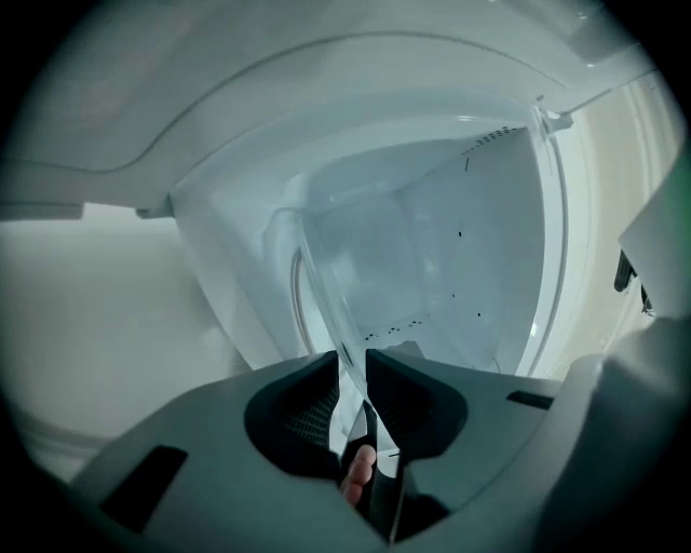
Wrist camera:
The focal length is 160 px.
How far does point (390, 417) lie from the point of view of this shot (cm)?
7.3 centimetres
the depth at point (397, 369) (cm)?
6.9 centimetres
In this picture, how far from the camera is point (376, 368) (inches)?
3.4 inches
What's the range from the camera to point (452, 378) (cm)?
5.3 centimetres
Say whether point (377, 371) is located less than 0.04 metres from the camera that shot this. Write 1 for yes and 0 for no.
0
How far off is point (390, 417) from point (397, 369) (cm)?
3.6 centimetres
